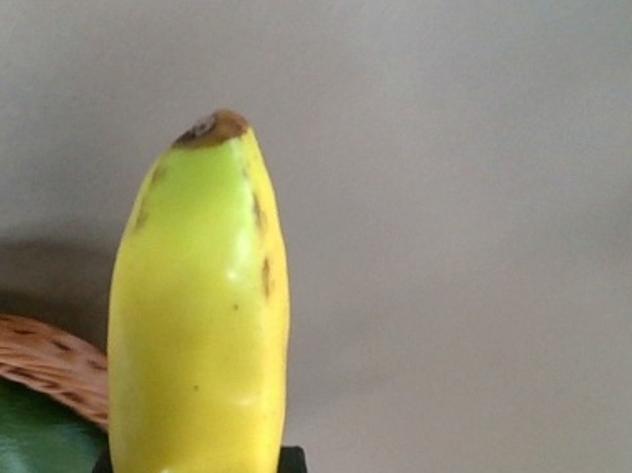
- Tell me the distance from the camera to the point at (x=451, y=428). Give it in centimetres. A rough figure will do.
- 41 centimeters
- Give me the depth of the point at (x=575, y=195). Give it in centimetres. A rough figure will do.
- 35 centimeters
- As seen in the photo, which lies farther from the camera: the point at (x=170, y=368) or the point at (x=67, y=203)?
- The point at (x=67, y=203)
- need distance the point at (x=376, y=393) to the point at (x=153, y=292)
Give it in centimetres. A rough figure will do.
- 29 centimeters
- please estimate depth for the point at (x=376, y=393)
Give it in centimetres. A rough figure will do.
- 39 centimeters
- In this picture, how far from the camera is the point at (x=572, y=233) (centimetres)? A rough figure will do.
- 35 centimeters
